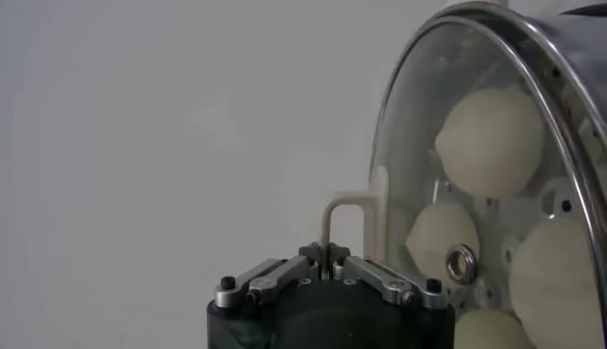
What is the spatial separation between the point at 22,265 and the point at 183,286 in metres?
0.28

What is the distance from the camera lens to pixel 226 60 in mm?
569

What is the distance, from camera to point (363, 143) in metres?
0.59

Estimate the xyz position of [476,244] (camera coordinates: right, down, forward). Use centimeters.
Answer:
(14.9, 5.9, 27.0)

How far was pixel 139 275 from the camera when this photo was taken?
22.31 inches

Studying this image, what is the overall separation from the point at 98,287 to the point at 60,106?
0.33 metres

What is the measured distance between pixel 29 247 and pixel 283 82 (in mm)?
539

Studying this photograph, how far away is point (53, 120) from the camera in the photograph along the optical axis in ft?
1.76

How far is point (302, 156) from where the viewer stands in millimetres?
581

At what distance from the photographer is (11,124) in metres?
0.53

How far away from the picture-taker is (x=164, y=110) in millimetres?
557

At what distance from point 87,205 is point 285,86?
1.360 ft

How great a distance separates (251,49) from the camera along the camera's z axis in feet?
1.88

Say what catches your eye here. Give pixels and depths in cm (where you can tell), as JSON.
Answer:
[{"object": "cream handle", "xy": [346, 213], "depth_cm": 58.6}, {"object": "glass lid", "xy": [417, 143]}]

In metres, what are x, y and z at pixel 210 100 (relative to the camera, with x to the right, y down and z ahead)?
(-0.173, -0.138, 0.566)
